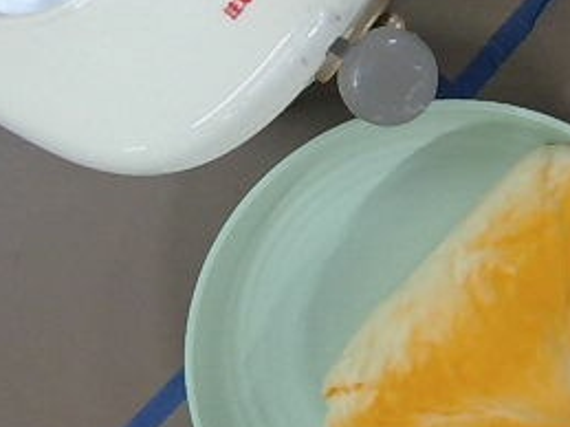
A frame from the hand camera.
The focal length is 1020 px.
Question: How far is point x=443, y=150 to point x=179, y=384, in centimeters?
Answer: 14.0cm

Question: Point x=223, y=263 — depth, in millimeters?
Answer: 379mm

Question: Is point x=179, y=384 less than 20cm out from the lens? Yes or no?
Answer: no

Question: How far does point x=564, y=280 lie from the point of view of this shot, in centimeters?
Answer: 34.9cm

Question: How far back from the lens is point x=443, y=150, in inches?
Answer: 14.9in

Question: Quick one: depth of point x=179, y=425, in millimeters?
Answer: 420mm

